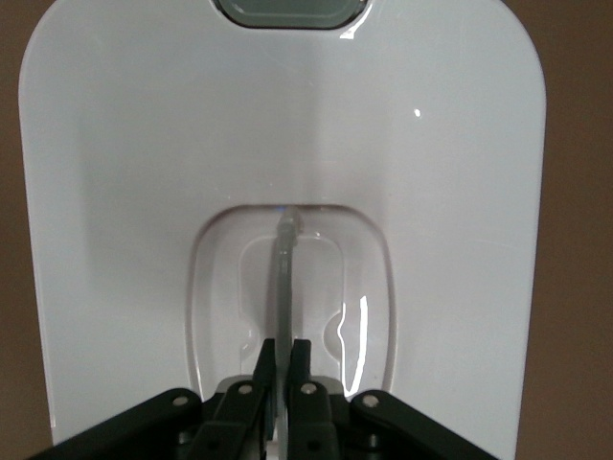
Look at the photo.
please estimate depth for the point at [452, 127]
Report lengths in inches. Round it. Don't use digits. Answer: Seven inches.
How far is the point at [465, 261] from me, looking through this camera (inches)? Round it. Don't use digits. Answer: Seven inches.
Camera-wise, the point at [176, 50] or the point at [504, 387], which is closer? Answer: The point at [176, 50].
